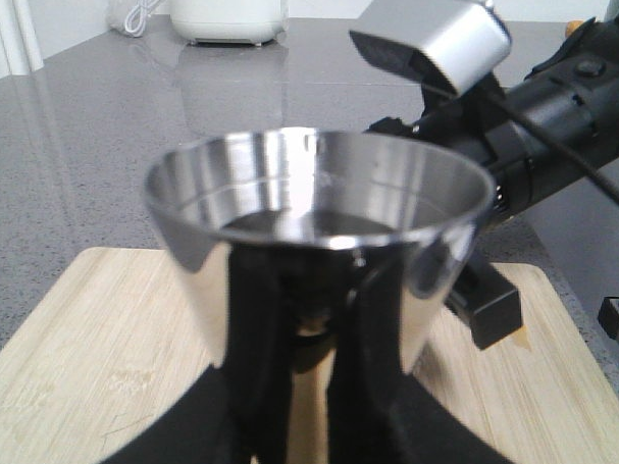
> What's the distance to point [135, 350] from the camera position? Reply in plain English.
In this image, the depth of point [135, 350] is roughly 240 millimetres.
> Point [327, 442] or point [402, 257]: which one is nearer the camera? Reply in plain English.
Between point [327, 442] and point [402, 257], the one more in the foreground is point [402, 257].
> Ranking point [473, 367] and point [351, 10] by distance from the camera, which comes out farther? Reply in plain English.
Between point [473, 367] and point [351, 10], the one lying at greater depth is point [351, 10].
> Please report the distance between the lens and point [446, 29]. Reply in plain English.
Point [446, 29] lies at roughly 180 millimetres from the camera.
